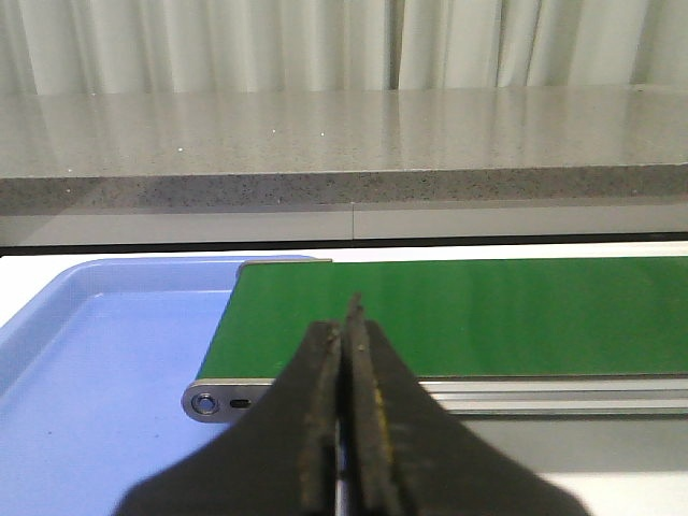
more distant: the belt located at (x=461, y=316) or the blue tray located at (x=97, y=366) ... blue tray
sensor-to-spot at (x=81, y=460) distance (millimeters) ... 335
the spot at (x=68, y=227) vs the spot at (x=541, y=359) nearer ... spot at (x=541, y=359)
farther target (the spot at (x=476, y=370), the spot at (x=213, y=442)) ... spot at (x=476, y=370)
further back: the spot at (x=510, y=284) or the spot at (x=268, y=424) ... spot at (x=510, y=284)
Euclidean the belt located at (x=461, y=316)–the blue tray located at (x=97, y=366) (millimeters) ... 288
